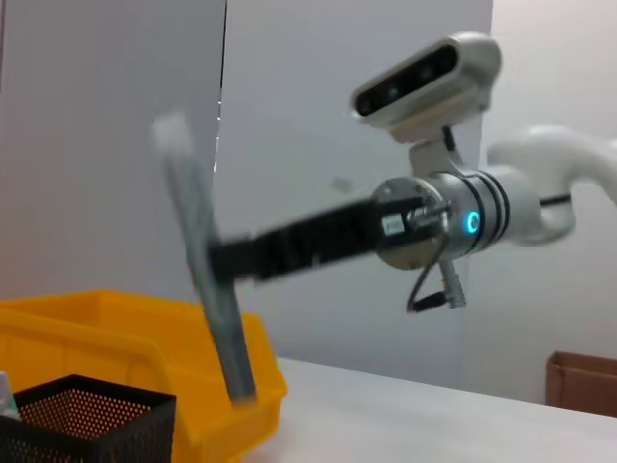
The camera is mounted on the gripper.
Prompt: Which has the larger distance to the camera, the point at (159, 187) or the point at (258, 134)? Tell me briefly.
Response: Farther: the point at (258, 134)

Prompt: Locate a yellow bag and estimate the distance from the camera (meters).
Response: I can't spot any yellow bag.

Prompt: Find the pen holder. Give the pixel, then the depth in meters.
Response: (88, 424), 0.338m

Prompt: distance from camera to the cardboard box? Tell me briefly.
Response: Around 2.275m.

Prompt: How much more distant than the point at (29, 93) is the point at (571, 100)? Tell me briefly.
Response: 1.996m farther.

